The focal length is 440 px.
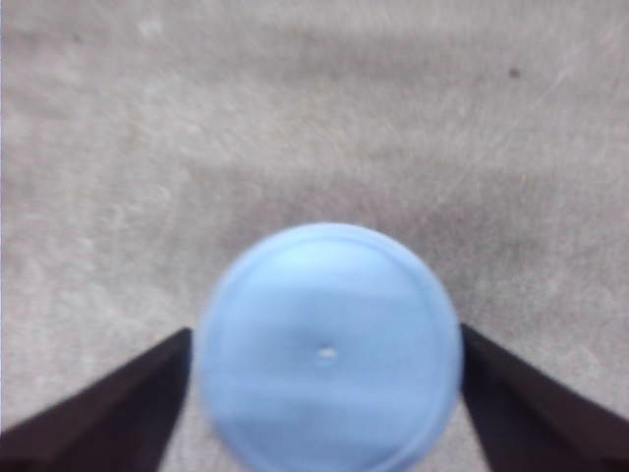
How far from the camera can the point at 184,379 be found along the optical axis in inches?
4.51

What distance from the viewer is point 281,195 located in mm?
213

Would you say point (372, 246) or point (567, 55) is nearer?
point (372, 246)

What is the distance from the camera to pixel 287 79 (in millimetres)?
223

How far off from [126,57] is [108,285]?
11.8 centimetres

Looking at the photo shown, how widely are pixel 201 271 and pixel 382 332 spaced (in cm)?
13.5

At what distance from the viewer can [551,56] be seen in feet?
0.700

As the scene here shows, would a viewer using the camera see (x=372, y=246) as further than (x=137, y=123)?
No

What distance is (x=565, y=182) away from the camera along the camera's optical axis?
20.3 centimetres

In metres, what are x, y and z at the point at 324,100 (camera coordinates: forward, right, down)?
(0.219, 0.001, -0.066)

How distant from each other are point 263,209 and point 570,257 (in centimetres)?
14.0

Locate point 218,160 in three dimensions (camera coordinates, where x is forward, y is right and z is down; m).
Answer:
(0.218, -0.051, -0.036)

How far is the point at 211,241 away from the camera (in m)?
0.212

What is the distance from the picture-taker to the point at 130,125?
0.225 m

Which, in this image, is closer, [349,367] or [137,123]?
[349,367]

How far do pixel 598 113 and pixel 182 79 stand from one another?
0.661ft

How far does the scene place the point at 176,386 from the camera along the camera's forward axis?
11.0 cm

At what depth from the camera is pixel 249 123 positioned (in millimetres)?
220

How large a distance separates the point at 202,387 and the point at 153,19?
0.212 meters

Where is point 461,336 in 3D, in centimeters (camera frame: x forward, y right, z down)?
(11.8, 3.7, 2.7)

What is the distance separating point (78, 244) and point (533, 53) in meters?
0.238
